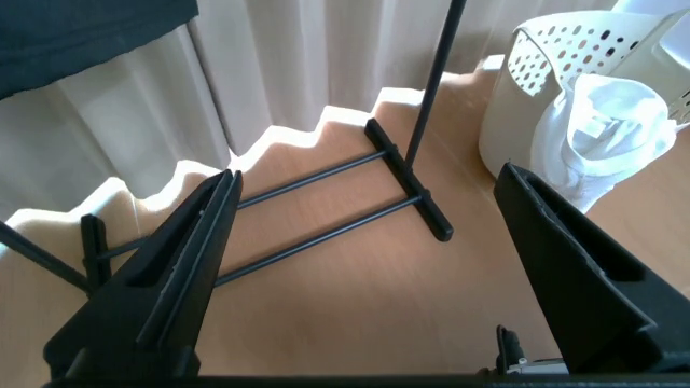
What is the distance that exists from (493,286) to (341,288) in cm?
34.1

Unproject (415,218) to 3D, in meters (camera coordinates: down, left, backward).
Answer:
(0.062, -0.180, -0.880)

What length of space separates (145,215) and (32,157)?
24.4cm

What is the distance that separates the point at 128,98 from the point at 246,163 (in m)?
0.33

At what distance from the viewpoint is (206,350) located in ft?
2.28

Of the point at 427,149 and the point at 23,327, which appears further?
the point at 427,149

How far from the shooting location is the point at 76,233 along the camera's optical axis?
0.82 meters

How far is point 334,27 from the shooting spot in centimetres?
82.6

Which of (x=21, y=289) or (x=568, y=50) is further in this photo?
(x=568, y=50)

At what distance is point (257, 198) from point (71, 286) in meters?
0.44

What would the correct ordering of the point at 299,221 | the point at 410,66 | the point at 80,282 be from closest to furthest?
the point at 80,282
the point at 299,221
the point at 410,66

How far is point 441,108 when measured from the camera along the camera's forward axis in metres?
1.12

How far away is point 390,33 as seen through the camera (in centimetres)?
90.9

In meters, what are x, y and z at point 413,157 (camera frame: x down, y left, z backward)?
(-0.088, -0.173, -0.870)

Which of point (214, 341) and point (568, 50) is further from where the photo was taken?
point (568, 50)

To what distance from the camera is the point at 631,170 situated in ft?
2.02

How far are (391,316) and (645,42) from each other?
87.6 cm

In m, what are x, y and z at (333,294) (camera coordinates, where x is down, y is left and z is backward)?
(0.221, 0.021, -0.766)

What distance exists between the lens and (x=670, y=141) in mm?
622

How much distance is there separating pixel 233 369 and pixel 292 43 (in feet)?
2.23

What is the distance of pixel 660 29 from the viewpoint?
2.625ft

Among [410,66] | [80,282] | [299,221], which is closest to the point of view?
[80,282]

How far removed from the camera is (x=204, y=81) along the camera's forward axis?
0.71 m
